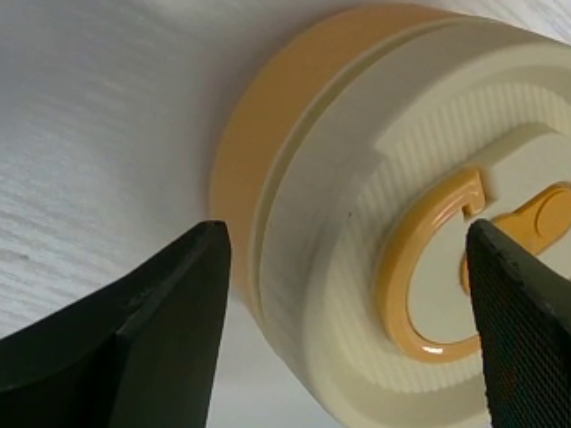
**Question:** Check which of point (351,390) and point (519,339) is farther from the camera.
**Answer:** point (351,390)

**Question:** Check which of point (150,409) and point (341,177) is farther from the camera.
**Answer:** point (341,177)

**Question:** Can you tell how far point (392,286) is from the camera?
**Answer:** 164 mm

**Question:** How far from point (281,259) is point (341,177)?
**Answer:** 28 mm

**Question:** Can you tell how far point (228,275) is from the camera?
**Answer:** 149 mm

